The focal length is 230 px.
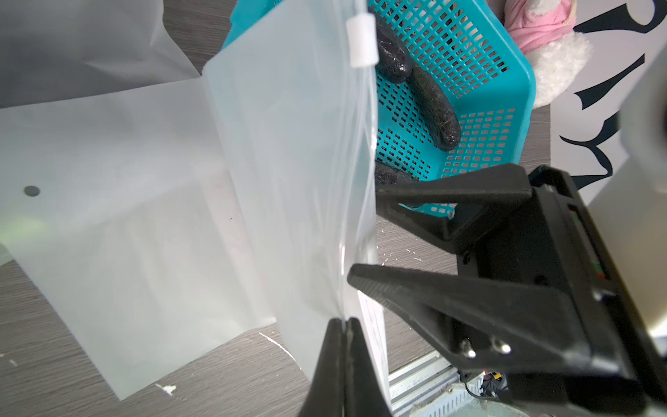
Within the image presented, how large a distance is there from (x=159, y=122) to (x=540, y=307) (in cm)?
30.1

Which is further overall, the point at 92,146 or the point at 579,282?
the point at 92,146

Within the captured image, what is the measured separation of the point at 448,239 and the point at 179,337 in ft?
0.898

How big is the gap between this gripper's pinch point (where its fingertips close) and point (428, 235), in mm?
81

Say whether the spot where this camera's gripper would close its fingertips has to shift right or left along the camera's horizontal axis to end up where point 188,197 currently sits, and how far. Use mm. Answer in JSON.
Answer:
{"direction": "left", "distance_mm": 154}

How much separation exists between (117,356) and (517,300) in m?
0.320

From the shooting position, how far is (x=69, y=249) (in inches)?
7.90

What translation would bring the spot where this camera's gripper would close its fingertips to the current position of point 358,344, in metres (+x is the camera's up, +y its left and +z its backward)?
(0.006, -0.006, 0.018)

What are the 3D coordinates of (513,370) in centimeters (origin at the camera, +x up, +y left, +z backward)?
(-6.4, -6.9, -9.3)

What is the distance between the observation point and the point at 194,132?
0.778 feet

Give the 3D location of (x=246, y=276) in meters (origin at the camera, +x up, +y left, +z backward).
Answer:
(-0.081, 0.107, -0.265)

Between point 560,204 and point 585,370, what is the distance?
0.188 feet

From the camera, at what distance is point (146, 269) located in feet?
0.733

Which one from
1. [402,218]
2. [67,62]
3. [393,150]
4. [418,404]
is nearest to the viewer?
[402,218]

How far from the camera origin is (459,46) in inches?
12.42

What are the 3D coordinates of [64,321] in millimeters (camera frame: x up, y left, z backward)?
(-99, 238, -202)

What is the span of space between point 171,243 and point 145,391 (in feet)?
0.450

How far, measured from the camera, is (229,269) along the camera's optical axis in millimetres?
256

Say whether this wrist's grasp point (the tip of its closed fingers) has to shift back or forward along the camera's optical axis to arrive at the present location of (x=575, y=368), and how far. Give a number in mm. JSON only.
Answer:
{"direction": "back", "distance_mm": 23}

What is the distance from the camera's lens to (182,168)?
0.766 feet

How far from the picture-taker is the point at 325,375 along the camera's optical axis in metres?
0.066

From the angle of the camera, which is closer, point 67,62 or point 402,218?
point 402,218

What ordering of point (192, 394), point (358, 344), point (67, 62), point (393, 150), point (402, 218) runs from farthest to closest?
point (393, 150) → point (192, 394) → point (67, 62) → point (402, 218) → point (358, 344)

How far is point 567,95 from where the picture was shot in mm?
564

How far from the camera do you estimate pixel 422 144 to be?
37.3cm

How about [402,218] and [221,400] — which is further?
[221,400]

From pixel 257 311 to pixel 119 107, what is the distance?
0.234m
